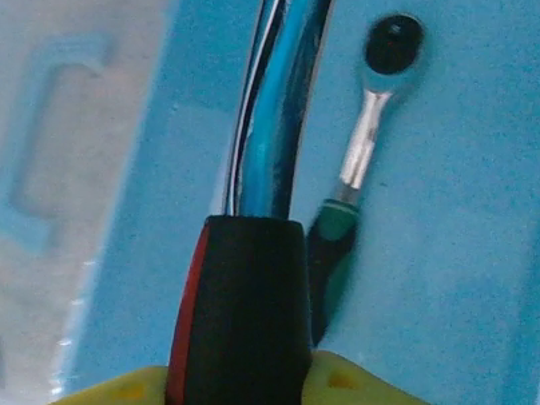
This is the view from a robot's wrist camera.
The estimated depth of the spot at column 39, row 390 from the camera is 0.273 m.
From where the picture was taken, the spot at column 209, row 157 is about 0.265 m away.
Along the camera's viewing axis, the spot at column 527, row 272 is 0.212 m out.
